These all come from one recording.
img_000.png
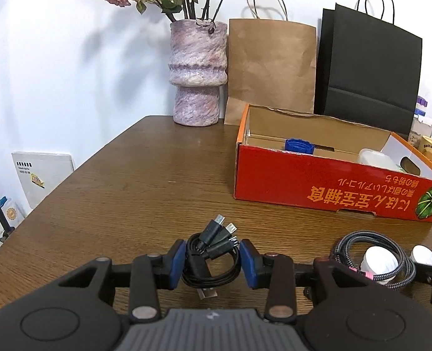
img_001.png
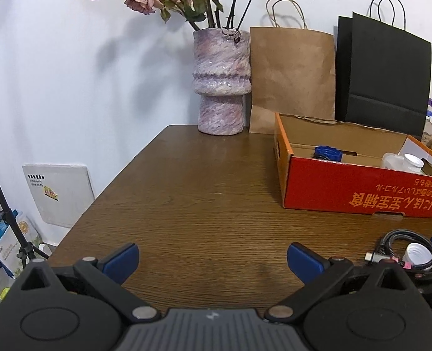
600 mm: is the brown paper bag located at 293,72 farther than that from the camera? No.
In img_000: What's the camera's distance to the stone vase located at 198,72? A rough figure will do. The camera is 450 mm from the stone vase located at 198,72.
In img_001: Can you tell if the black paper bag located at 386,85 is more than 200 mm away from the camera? Yes.
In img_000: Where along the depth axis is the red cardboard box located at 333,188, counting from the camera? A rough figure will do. Depth: 245 mm.
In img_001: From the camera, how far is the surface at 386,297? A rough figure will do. It's 53 mm away.
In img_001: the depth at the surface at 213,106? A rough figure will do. Estimated at 502 mm.
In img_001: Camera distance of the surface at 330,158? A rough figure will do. 385 mm.
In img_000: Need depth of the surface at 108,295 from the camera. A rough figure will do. Its depth is about 75 mm.
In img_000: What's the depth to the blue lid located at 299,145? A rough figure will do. Roughly 394 mm.
